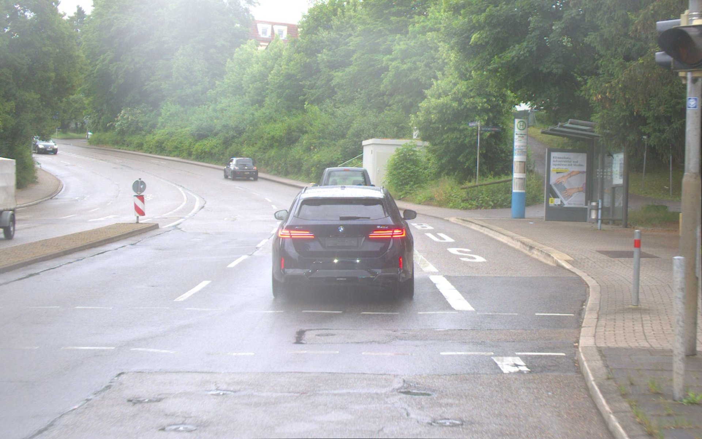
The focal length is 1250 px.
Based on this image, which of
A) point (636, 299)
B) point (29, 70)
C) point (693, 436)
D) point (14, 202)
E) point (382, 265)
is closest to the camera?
point (693, 436)

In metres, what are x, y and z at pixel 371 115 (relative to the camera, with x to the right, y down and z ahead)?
(1.39, -6.16, 77.59)

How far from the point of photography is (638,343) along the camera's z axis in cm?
1251

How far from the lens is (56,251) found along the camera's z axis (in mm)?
25448

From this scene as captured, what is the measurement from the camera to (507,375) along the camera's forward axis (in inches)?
422

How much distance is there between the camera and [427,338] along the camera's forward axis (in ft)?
42.8

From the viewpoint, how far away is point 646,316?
14.9m

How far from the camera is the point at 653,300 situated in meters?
16.9

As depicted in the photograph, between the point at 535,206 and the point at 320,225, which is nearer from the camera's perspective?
the point at 320,225

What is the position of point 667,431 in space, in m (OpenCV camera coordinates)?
(1.81, 1.22, 7.14)

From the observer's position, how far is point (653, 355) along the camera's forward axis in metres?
11.2

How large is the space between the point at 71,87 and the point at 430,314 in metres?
51.2

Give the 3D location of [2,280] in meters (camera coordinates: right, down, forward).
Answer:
(-5.50, 1.04, 19.90)

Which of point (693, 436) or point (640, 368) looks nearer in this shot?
point (693, 436)

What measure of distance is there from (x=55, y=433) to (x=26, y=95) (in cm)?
5518

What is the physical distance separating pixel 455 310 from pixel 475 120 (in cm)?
3892

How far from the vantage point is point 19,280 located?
2009cm

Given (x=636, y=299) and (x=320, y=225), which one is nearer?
(x=320, y=225)

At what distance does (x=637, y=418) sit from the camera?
8.12 m

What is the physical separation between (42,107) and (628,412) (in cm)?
5589

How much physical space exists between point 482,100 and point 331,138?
86.4 feet

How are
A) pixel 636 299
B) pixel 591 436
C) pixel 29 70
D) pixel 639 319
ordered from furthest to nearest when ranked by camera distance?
pixel 29 70, pixel 636 299, pixel 639 319, pixel 591 436

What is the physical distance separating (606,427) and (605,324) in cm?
598
